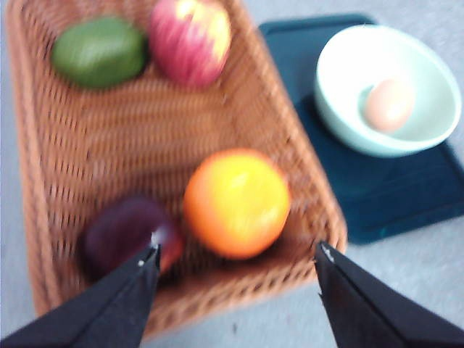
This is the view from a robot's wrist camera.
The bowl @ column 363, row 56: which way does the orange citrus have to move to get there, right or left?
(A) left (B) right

(B) right

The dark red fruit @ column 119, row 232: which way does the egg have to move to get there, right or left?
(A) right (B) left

(B) left

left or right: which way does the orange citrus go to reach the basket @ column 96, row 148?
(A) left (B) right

(A) left

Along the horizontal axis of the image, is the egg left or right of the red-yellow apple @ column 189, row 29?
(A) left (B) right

(B) right

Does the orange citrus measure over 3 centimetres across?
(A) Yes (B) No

(A) Yes

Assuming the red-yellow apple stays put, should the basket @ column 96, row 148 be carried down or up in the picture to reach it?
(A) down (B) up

(B) up

